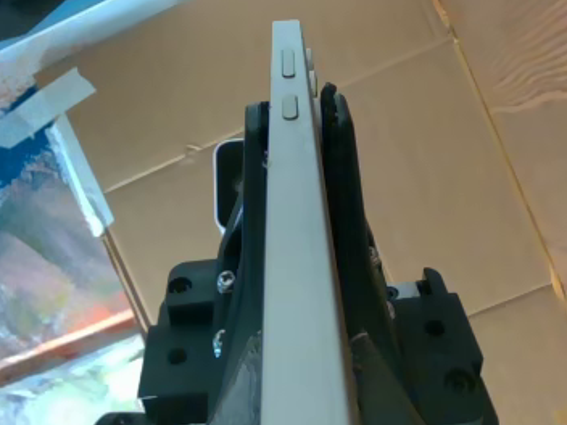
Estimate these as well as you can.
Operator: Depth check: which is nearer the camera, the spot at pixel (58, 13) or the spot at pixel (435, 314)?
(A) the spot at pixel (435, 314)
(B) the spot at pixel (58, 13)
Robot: A
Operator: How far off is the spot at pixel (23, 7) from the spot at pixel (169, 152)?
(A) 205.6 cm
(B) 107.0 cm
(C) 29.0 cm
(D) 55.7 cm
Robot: C
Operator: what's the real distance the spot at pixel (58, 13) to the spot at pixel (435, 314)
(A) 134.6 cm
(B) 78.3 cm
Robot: B
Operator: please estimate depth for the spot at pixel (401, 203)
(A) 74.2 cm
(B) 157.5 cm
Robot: A
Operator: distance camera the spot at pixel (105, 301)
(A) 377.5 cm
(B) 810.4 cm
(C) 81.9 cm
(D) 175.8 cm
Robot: C
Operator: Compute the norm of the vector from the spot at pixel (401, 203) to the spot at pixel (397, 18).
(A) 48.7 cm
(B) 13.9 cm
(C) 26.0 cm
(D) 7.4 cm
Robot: C
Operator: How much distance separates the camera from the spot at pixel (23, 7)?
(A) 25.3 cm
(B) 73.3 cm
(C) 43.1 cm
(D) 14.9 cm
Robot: B
